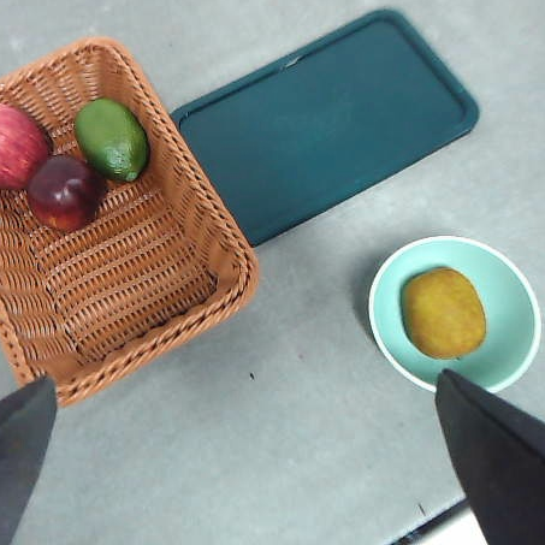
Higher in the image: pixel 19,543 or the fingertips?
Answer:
The fingertips are higher in the image.
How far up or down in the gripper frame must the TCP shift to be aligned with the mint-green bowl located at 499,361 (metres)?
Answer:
Go 0.147 m down.
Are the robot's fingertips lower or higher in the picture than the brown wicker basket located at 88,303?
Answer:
The robot's fingertips are lower in the picture.
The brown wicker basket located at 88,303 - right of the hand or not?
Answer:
No.
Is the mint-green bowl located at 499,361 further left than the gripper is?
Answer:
No.
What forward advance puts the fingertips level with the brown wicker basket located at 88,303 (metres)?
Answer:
Approx. 0.321 m.
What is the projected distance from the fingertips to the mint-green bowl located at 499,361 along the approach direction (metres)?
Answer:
The mint-green bowl located at 499,361 is 0.253 m ahead.
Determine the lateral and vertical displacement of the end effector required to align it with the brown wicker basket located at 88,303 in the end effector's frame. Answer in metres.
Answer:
It's 0.139 m left and 0.131 m down.
